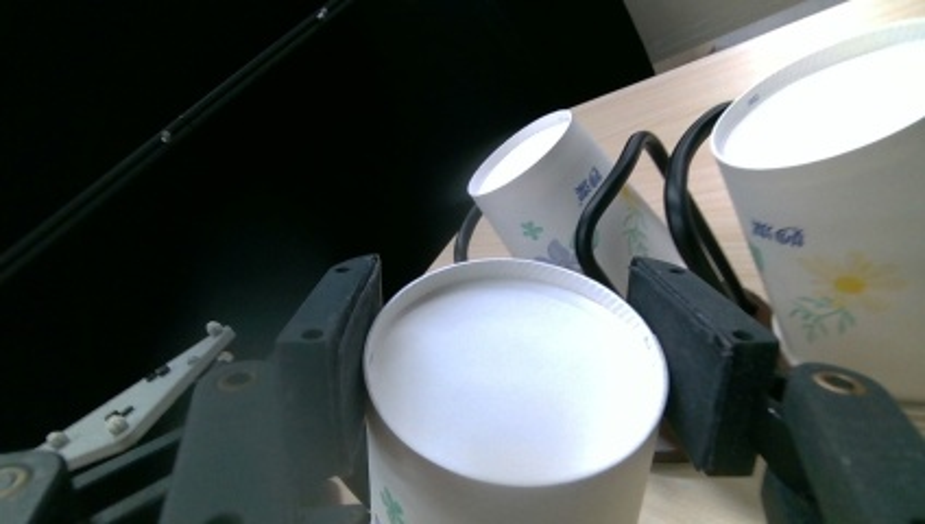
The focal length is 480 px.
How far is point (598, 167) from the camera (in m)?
0.18
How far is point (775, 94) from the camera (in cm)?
13.4
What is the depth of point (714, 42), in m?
1.55
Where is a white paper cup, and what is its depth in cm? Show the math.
Pixel: (515, 361)
Edge pixels: (369, 390), (666, 390)
Apparent size = 666 − 369 = 297 px
Actual size ≈ 5.0 cm
Distance = focal length × actual size / apparent size = 480 × 5.0 / 297 = 8.1 cm
